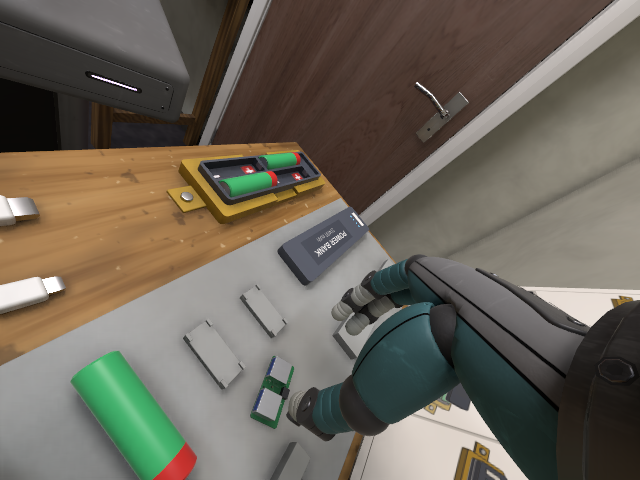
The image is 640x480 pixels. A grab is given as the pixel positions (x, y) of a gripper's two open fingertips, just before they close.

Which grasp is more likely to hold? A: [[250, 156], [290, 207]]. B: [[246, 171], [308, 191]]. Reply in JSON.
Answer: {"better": "A", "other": "too_narrow"}

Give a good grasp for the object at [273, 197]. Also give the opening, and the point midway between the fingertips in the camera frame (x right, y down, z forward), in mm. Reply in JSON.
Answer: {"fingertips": [[234, 153], [278, 211]], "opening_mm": 86, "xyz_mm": [-71, -65, 264]}

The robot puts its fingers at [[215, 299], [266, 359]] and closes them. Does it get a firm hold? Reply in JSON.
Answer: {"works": false, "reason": "misses"}

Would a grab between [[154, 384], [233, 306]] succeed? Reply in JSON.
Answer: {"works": true}

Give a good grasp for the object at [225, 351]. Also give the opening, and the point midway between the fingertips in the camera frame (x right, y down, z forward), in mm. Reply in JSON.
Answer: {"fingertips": [[168, 396], [246, 322]], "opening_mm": 60, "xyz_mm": [-68, 73, 151]}

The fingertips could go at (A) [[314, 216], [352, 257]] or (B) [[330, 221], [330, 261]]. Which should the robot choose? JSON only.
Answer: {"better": "A", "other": "too_narrow"}

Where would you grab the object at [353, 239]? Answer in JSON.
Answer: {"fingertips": [[313, 219], [348, 261]]}

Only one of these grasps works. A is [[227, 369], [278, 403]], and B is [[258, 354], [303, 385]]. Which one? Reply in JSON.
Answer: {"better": "B", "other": "slips"}

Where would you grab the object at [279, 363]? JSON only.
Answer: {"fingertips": [[252, 442], [289, 349]]}

